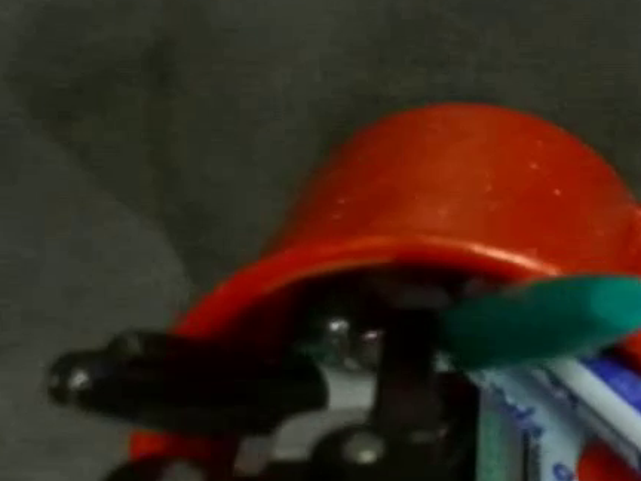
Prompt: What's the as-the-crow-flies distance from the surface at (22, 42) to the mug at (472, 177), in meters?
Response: Roughly 0.109 m.

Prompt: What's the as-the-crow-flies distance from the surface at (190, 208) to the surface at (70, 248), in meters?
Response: Roughly 0.032 m.

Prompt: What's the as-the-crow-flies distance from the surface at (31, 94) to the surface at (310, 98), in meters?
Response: Roughly 0.061 m.

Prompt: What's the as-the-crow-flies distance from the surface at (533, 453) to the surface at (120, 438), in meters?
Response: Roughly 0.145 m.

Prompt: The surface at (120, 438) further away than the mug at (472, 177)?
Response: yes

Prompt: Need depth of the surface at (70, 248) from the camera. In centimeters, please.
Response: Estimated at 25.9 cm.

